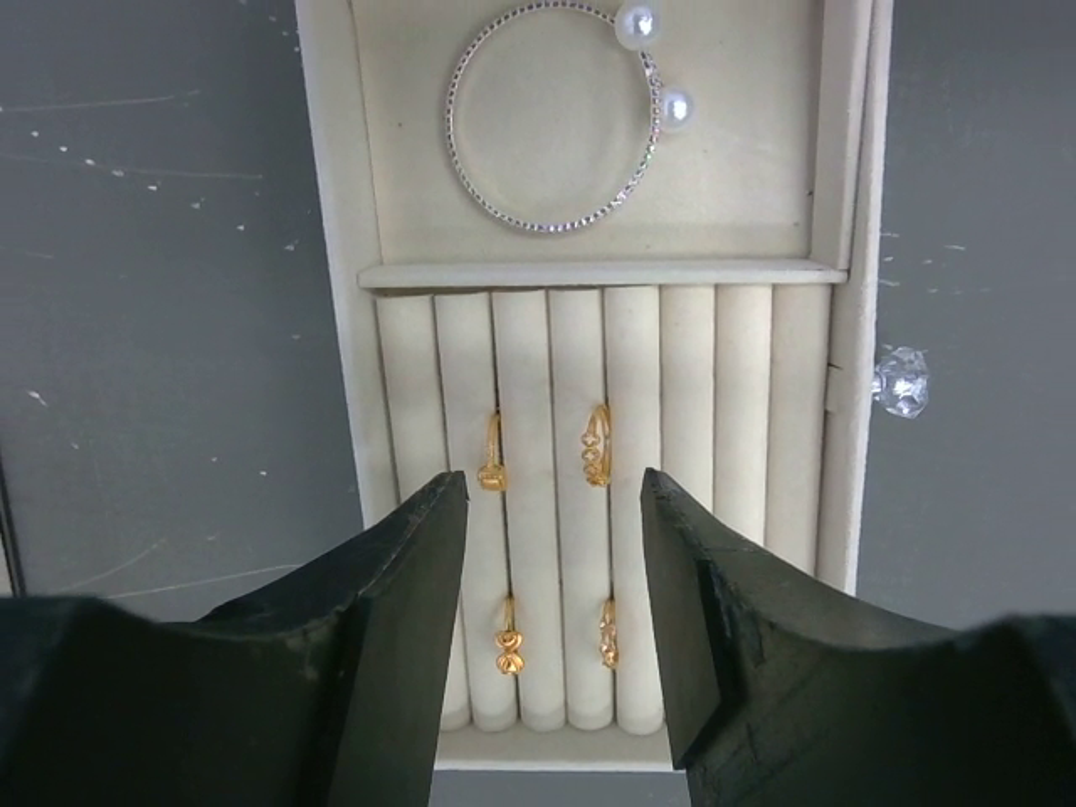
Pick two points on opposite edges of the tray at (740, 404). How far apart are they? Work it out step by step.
Actual size ≈ 13.4 cm
Opposite edges: (347, 385), (870, 385)
Apparent size = 870 - 347 = 523 px
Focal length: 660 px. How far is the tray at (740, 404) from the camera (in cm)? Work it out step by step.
Distance from the camera = focal length * actual size / apparent size = 660 * 13.4 / 523 = 16.9 cm
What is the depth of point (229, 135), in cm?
18.3
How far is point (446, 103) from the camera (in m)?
0.174
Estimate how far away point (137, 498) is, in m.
0.215
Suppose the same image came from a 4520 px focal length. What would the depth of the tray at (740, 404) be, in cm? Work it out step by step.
Distance from the camera = focal length * actual size / apparent size = 4520 * 13.4 / 523 = 115.8 cm
